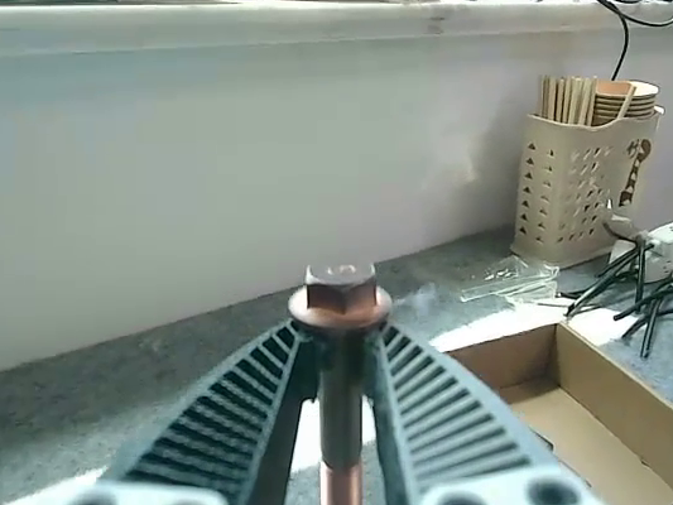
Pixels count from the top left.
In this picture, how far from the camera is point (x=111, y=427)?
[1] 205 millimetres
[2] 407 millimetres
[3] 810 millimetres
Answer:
2
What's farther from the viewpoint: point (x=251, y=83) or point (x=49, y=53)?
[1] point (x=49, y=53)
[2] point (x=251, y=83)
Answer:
2
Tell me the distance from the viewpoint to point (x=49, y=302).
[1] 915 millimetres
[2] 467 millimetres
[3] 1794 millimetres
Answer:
2
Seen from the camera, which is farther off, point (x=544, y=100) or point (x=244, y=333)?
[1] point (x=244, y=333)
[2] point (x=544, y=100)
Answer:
2
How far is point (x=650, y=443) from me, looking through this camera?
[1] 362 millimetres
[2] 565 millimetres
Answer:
1
